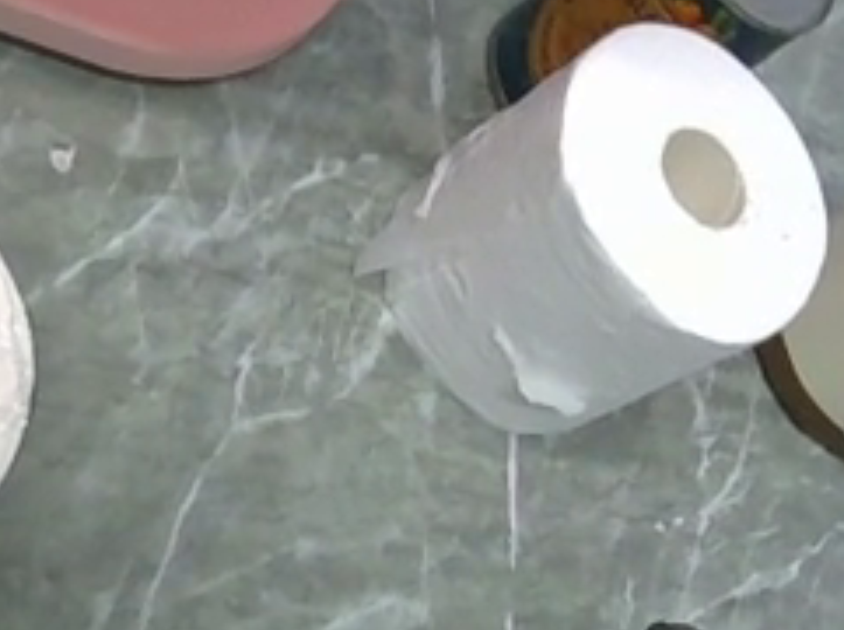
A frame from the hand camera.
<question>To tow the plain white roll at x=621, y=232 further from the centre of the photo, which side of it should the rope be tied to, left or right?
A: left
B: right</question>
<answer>B</answer>
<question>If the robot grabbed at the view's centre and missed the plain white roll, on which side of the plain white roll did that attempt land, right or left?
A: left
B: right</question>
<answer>A</answer>
